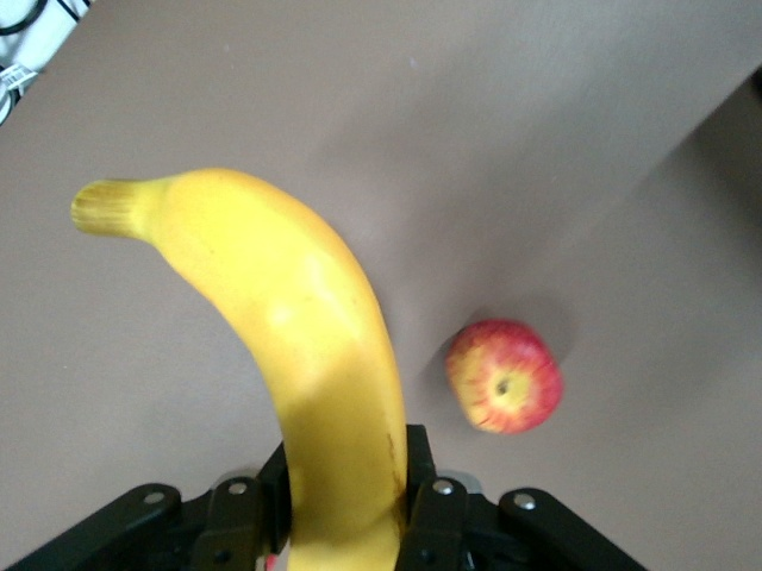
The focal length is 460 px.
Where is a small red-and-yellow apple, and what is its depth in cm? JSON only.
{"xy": [504, 374], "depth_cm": 27.6}
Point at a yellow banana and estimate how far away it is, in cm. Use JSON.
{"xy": [279, 274], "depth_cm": 10.9}
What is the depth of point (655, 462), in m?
0.35
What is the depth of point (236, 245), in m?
0.11
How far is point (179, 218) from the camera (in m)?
0.11
